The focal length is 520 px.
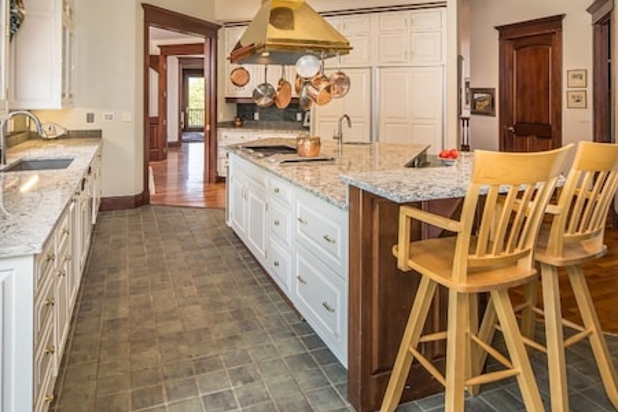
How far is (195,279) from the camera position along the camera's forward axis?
3.76 m

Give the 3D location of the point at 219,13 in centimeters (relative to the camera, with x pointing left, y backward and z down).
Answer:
(132, -761, -283)

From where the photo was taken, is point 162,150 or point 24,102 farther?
point 162,150

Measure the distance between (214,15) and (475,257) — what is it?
6878 mm

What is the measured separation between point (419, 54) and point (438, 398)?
5.28 metres

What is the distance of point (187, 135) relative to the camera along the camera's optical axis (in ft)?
52.4

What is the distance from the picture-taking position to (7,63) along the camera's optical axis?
2.76 m

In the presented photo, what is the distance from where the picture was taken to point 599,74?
6.25 m

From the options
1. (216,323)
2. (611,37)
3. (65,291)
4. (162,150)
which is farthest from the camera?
(162,150)

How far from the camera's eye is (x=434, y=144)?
263 inches

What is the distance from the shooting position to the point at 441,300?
2216mm

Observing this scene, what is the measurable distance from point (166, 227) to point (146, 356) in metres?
2.88

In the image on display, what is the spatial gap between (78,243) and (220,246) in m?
1.52

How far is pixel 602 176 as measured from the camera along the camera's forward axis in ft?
6.20

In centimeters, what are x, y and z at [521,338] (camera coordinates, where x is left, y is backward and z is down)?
(-71, -177, 45)

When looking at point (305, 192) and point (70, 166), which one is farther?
point (70, 166)

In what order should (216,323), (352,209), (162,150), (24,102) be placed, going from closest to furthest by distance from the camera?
(352,209), (216,323), (24,102), (162,150)

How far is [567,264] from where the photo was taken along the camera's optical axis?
1.89 m

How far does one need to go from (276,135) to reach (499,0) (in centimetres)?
386

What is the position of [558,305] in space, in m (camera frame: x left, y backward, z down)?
(-0.90, -1.89, 0.36)

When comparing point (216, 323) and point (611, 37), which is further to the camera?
point (611, 37)

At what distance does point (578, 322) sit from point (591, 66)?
4.73 meters

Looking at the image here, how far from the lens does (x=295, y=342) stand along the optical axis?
2758 mm
